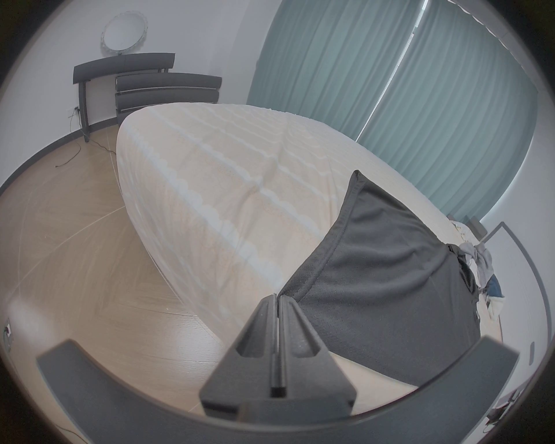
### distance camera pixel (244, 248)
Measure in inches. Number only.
5.0

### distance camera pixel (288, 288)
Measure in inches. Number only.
4.2

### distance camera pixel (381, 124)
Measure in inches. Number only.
45.8

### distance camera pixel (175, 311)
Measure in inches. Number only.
14.0

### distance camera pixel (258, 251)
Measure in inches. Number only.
5.1

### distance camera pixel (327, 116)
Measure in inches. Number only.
57.0

